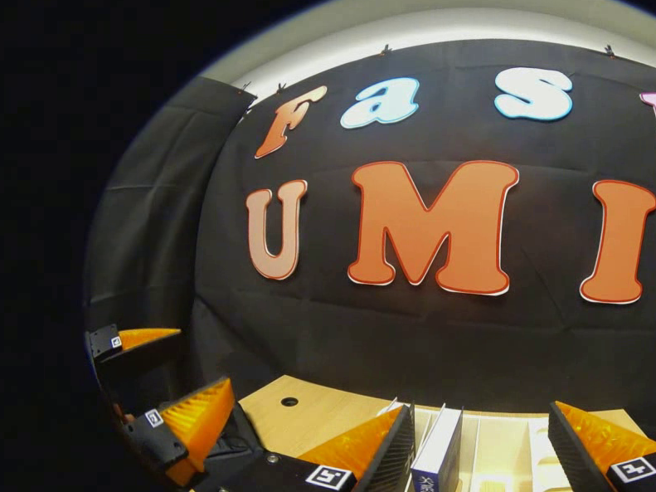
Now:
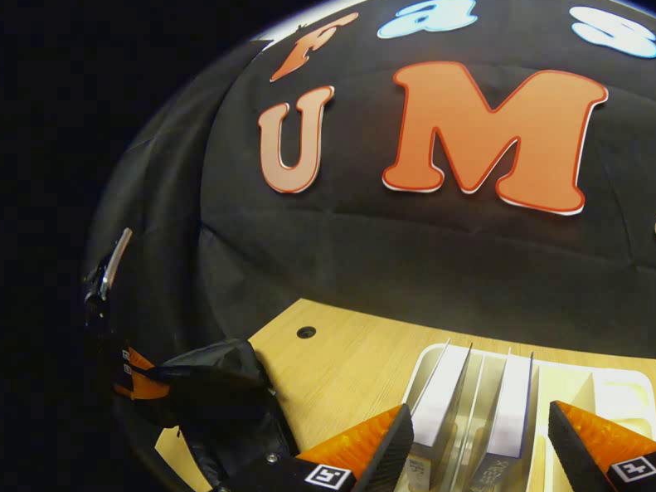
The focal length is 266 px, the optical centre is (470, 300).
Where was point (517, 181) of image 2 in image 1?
[451, 271]
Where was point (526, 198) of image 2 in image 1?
[460, 285]
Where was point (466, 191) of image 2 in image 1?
[413, 283]
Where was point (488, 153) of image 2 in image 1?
[427, 248]
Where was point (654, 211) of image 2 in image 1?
[576, 276]
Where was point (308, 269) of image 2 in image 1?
[291, 348]
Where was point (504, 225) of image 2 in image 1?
[447, 310]
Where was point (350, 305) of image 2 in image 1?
[328, 382]
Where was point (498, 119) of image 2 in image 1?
[432, 216]
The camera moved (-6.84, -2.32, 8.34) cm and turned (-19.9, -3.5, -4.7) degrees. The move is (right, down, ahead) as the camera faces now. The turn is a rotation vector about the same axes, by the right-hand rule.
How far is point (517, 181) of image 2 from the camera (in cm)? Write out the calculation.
Match in image 1: (451, 271)
Lens distortion: too large to triangulate
Depth ≈ 38.3 cm
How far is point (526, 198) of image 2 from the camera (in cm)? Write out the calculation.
Match in image 1: (460, 285)
Lens distortion: too large to triangulate
Depth ≈ 40.1 cm
